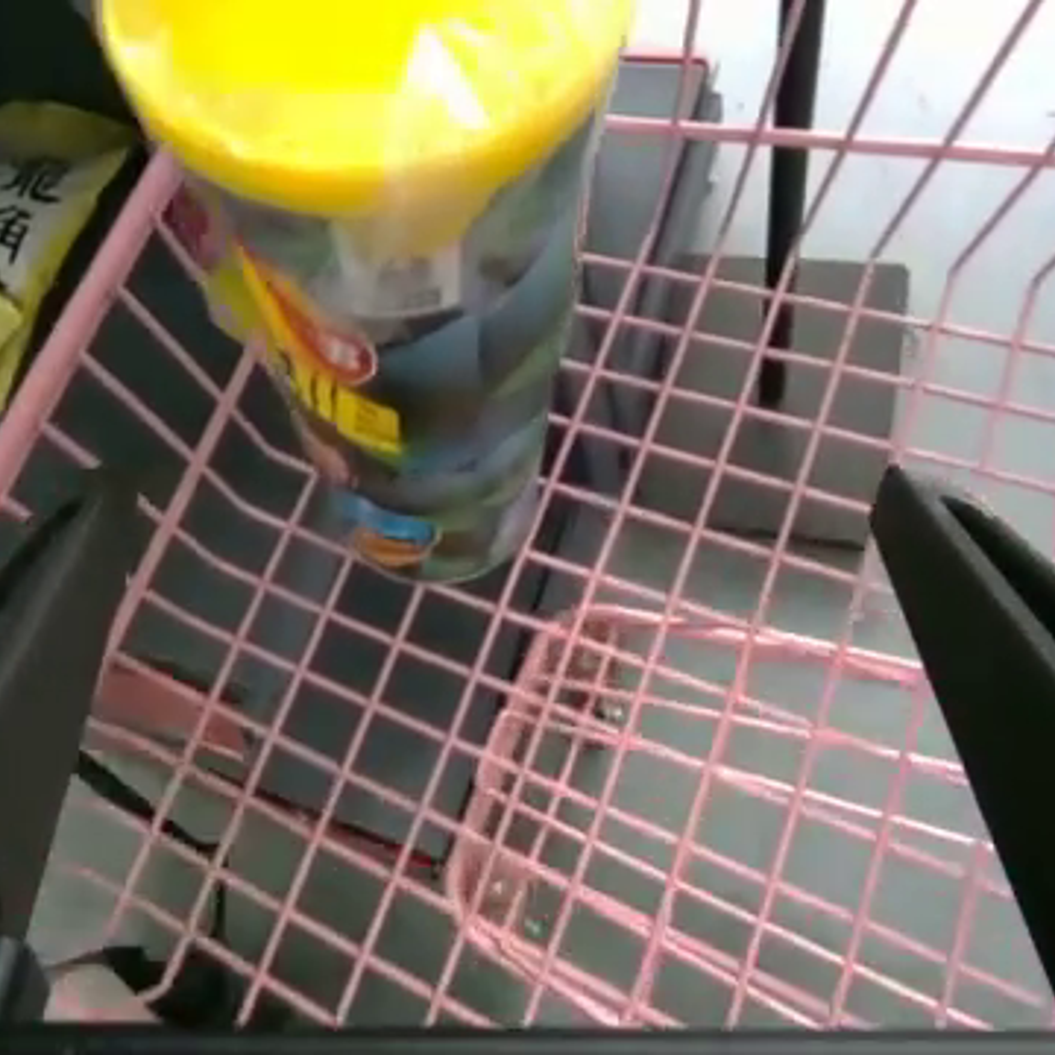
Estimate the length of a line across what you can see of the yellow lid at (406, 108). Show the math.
Physical size: about 5.5 cm
Opposite edges: (136, 108), (593, 108)
Size in pixels = 593 - 136 = 457 px
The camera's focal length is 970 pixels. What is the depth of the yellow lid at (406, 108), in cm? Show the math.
Distance from the camera = focal length * physical size / size in pixels = 970 * 5.5 / 457 = 11.7 cm
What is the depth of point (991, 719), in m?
0.094
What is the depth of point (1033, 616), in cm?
9.1
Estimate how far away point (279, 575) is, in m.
0.455
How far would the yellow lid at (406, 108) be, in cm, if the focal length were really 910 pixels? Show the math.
Distance from the camera = focal length * physical size / size in pixels = 910 * 5.5 / 457 = 11.0 cm
